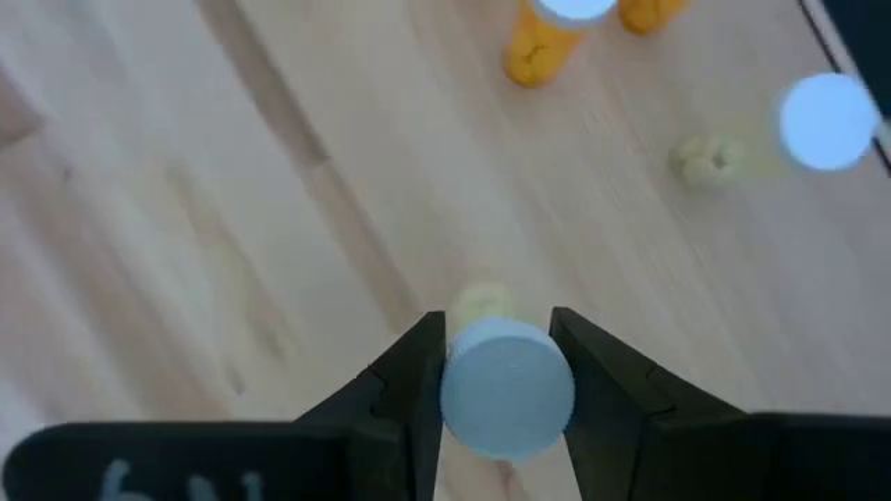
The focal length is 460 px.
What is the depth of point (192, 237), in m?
0.226
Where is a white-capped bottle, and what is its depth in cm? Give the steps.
Pixel: (508, 387)
Edges: (502, 457), (514, 317)
Size in the image = √((514 - 502)² + (457 - 317)²) = 141 px
True size ≈ 2.6 cm
Distance = focal length × true size / size in the image = 460 × 2.6 / 141 = 8.5 cm
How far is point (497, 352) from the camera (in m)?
0.082
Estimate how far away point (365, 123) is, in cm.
18.2
